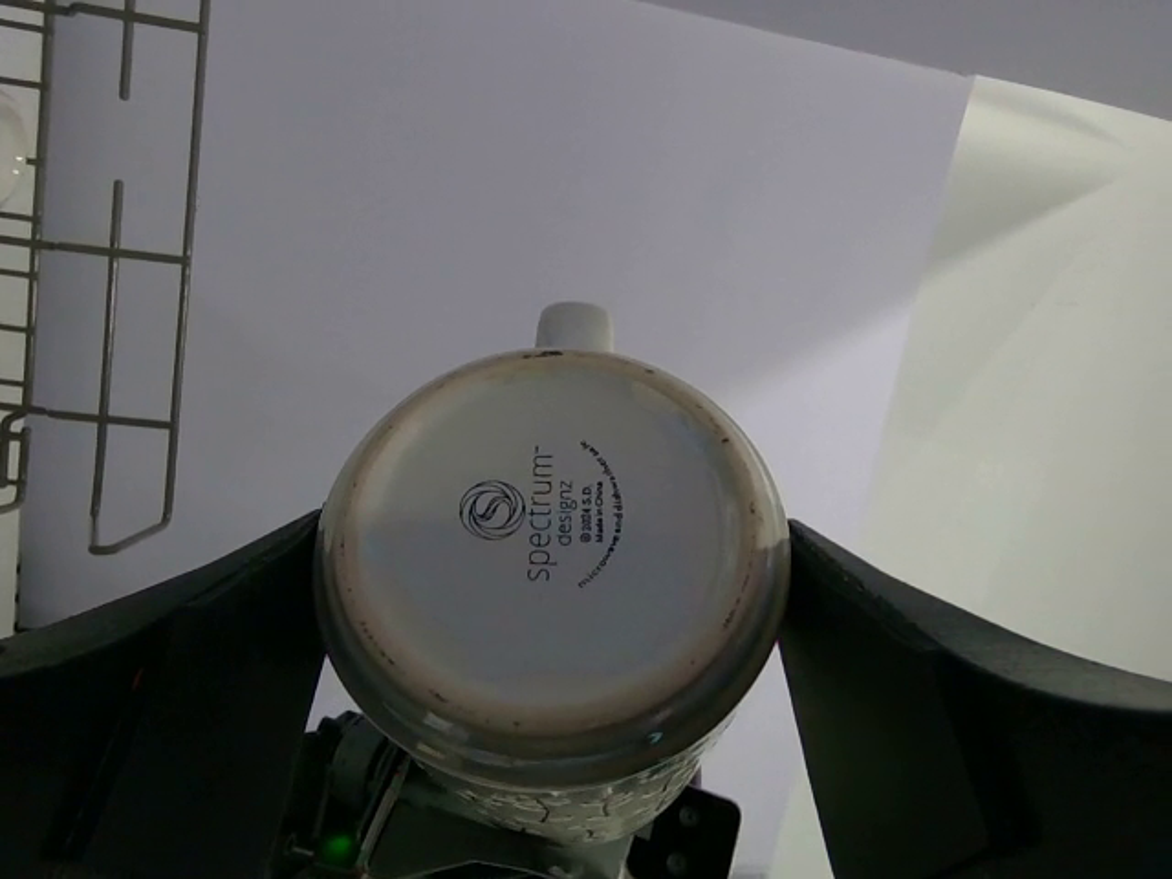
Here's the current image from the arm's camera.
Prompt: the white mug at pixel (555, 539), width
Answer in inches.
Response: 2.9

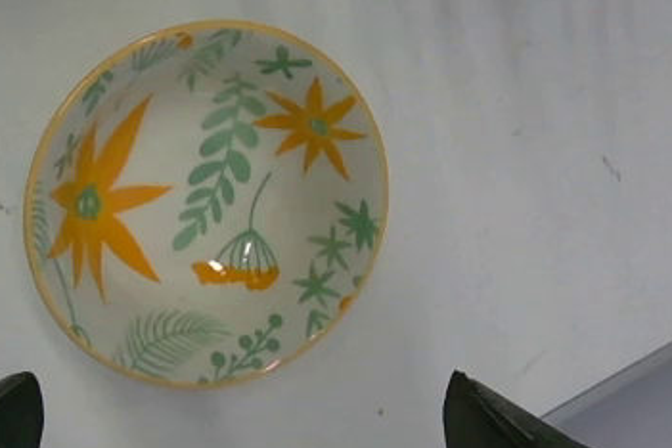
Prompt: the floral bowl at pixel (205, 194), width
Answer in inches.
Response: 4.7

